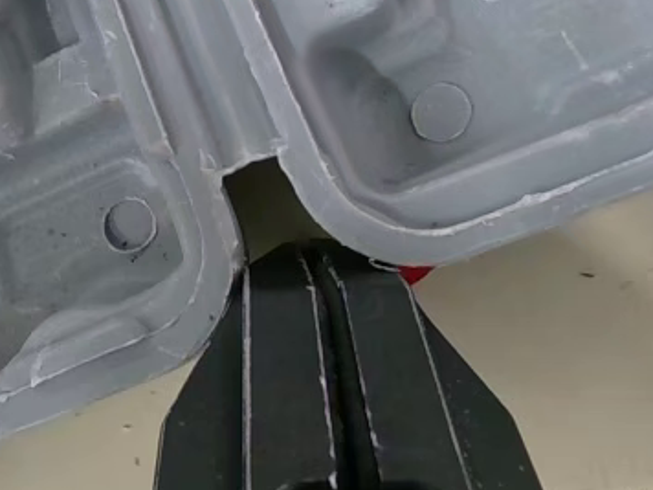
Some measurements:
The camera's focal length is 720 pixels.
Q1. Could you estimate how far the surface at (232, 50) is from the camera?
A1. around 8.5 cm

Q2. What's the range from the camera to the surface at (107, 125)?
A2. around 10.2 cm

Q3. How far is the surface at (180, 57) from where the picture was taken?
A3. around 8.5 cm

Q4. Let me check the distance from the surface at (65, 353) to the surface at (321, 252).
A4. around 3.4 cm

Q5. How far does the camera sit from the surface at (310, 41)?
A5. around 8.7 cm

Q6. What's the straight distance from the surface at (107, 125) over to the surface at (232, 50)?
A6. around 2.8 cm

